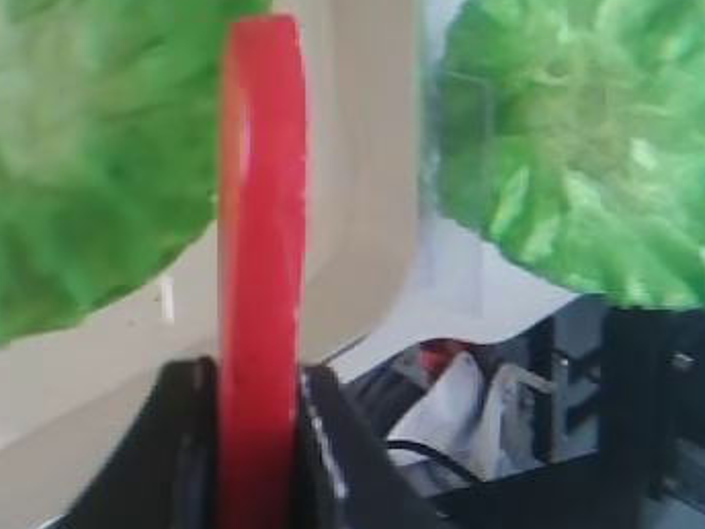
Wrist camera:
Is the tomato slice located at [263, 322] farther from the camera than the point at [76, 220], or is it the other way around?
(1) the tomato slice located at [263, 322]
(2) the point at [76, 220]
2
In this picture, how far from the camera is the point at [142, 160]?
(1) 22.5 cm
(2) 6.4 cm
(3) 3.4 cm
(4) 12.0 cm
1
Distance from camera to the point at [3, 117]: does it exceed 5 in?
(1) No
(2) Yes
2
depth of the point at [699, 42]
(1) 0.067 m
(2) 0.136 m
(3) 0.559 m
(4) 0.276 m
4
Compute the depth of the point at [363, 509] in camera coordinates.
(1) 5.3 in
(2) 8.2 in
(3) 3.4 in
3
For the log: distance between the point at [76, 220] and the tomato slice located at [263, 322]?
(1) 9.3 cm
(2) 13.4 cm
2
